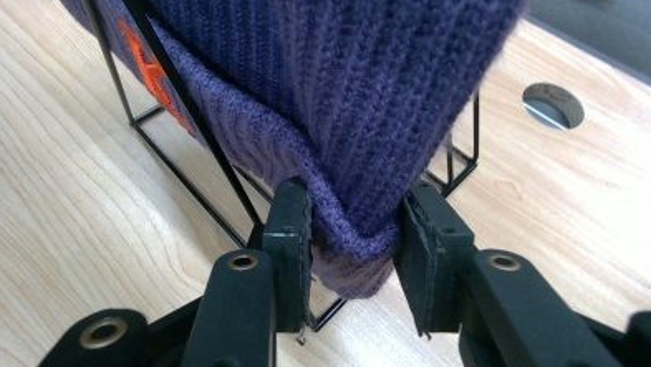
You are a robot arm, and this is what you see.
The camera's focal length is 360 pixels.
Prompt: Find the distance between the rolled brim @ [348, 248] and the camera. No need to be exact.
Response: Maybe 3 inches.

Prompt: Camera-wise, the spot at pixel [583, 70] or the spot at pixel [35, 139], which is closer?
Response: The spot at pixel [35, 139] is closer.

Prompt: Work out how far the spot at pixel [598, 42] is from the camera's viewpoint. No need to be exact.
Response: It's roughly 50 inches from the lens.

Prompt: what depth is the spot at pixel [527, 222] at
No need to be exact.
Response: 9 inches, roughly.

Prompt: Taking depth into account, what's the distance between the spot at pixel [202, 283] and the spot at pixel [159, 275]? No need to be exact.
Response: Close to 1 inch.

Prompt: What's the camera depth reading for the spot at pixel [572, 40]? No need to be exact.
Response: About 50 inches from the camera.

